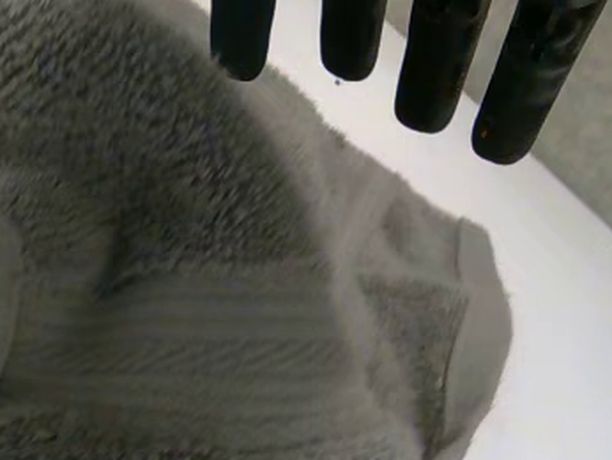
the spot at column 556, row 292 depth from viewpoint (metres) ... 0.581
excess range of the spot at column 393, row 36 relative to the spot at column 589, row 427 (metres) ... 0.304
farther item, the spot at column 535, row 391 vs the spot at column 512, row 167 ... spot at column 512, row 167
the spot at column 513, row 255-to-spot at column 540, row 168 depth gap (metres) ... 0.146
